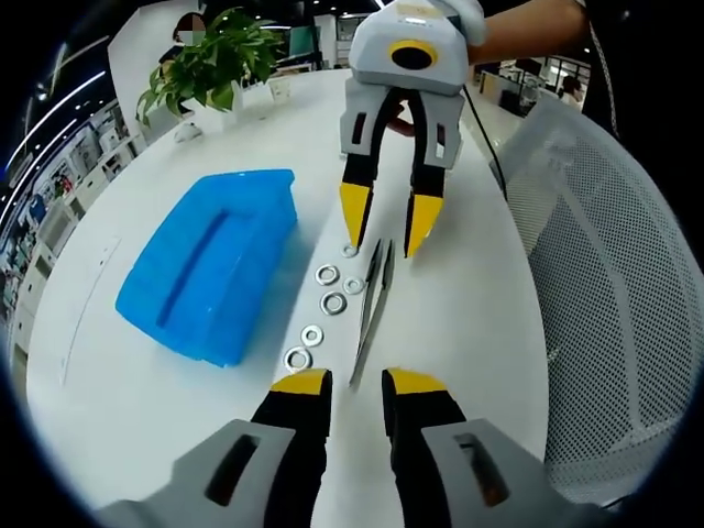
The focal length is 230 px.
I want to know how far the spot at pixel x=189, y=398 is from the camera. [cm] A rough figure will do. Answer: 12 centimeters.
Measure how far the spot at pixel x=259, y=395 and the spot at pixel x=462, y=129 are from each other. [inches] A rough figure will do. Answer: 21 inches.
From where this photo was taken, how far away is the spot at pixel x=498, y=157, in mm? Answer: 280 millimeters.
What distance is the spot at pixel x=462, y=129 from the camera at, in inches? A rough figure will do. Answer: 15 inches.
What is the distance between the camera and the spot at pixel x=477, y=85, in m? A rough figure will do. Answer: 3.55 meters.
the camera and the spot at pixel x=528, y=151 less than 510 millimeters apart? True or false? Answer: True.
